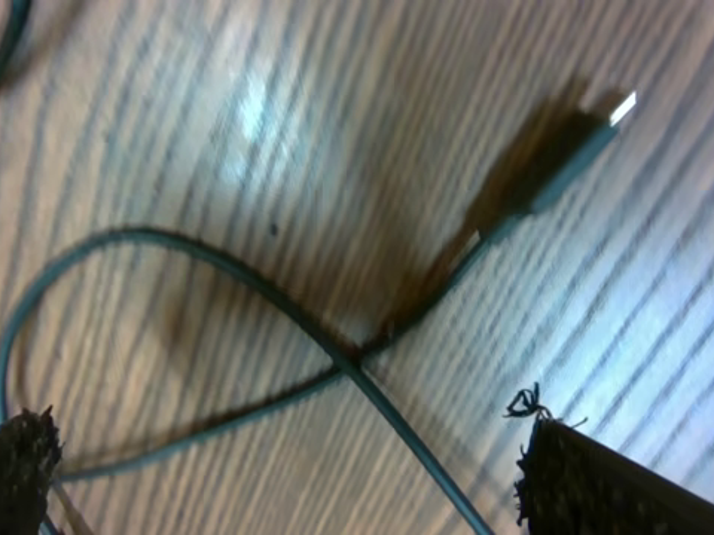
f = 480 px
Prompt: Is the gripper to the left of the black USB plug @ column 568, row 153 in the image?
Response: yes

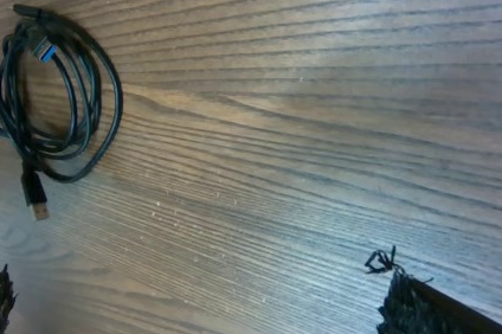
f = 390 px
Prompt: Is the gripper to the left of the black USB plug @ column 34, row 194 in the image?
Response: no

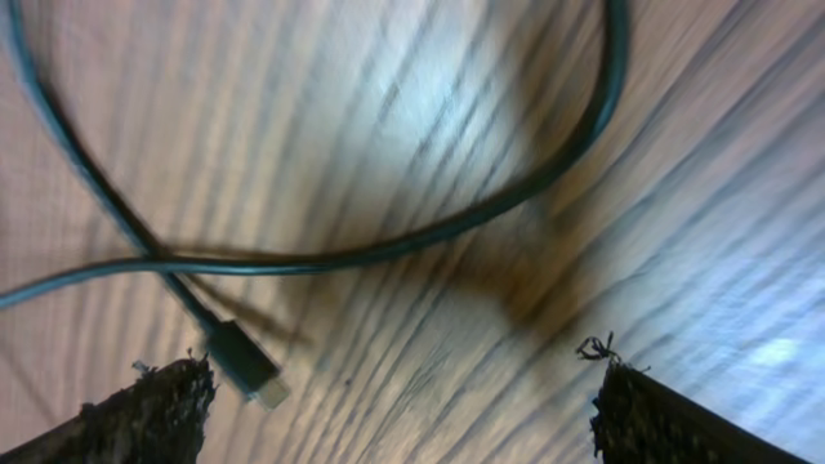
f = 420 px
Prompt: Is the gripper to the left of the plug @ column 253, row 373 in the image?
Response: no

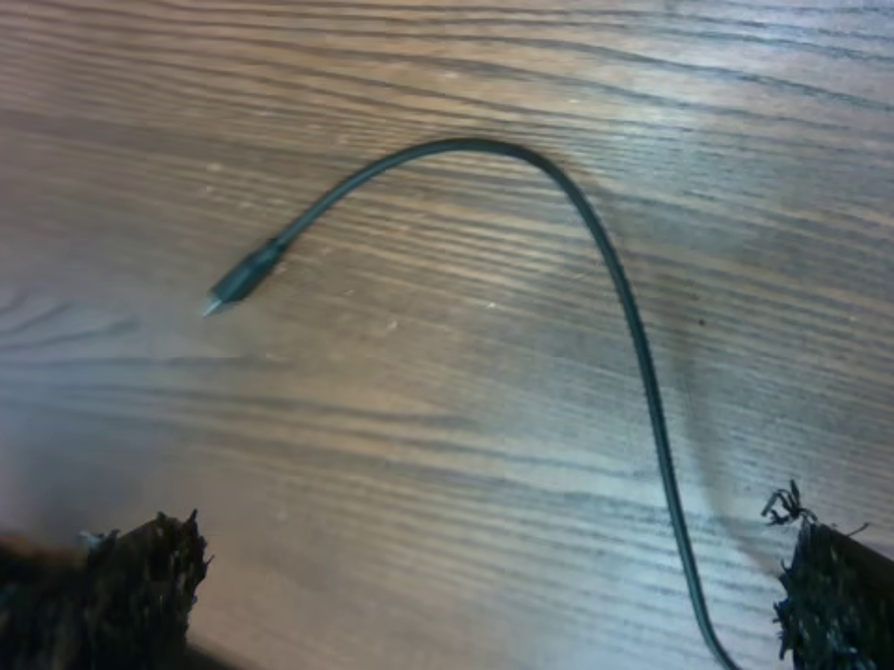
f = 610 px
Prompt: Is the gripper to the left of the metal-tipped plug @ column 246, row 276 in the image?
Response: no

